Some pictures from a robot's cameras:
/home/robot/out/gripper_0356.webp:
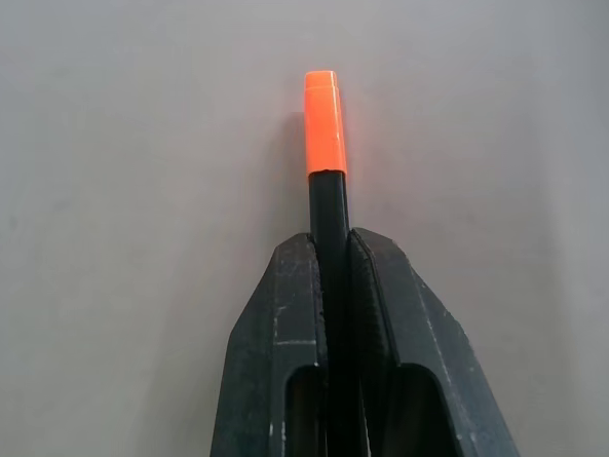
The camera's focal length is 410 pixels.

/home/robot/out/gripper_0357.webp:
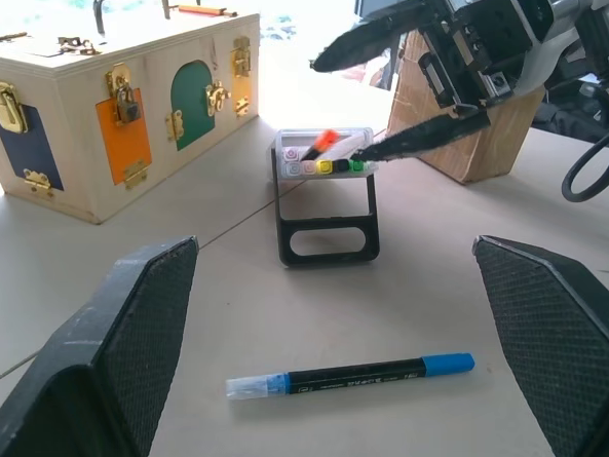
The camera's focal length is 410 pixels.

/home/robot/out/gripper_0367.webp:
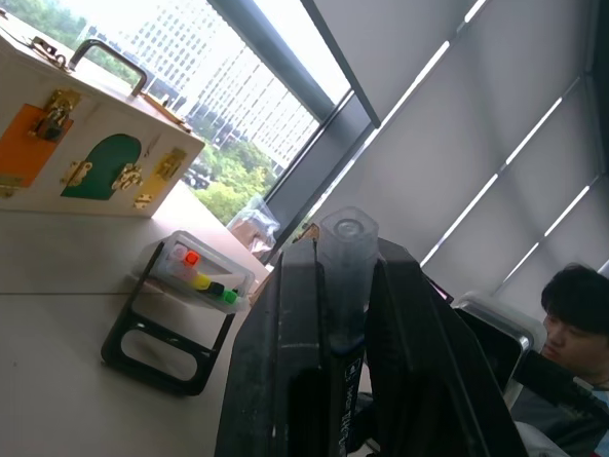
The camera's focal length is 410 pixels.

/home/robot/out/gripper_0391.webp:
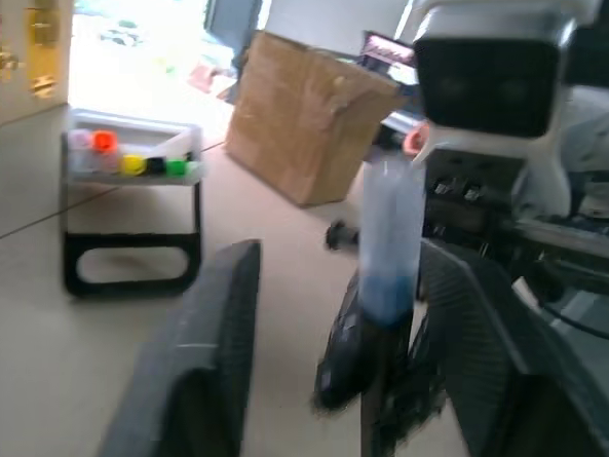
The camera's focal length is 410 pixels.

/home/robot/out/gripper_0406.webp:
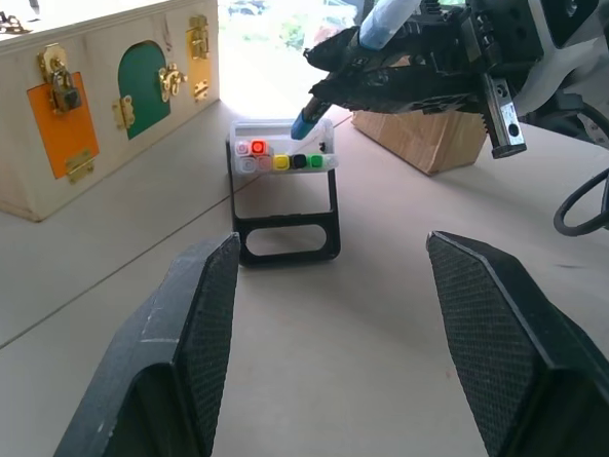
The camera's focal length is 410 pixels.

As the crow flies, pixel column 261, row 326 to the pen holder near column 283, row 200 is 0.14 meters.
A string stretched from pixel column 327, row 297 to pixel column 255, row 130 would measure 0.12 meters.
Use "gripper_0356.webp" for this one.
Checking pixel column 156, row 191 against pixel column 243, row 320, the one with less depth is pixel column 243, row 320.
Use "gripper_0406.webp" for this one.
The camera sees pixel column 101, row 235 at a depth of 0.28 meters.
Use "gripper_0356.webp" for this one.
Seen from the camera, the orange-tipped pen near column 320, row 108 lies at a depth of 0.11 meters.
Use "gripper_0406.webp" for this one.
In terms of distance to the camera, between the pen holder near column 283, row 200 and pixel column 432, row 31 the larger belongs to the pen holder near column 283, row 200.
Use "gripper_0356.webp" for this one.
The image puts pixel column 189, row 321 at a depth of 0.09 meters.
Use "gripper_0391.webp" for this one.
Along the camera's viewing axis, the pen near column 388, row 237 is 0.09 meters out.
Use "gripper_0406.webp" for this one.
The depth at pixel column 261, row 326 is 0.24 meters.
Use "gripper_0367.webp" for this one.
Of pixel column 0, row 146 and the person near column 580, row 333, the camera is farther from the person near column 580, row 333.
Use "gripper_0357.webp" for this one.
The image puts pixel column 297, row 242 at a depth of 0.31 meters.
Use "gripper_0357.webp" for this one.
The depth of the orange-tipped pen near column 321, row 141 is 0.27 meters.
